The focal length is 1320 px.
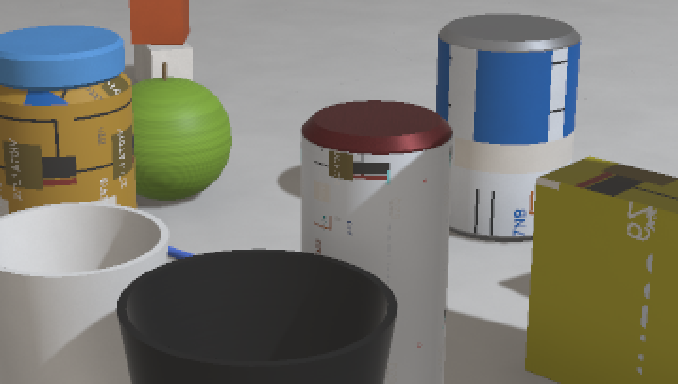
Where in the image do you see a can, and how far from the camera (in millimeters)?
[505,116], 694 millimeters

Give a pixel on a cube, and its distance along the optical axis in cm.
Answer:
(159, 17), 97.4 cm

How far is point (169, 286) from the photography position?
1.457 ft

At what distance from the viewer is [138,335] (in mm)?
393

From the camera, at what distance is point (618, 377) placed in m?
0.55

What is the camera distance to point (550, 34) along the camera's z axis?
698mm

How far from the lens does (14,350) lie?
1.531ft
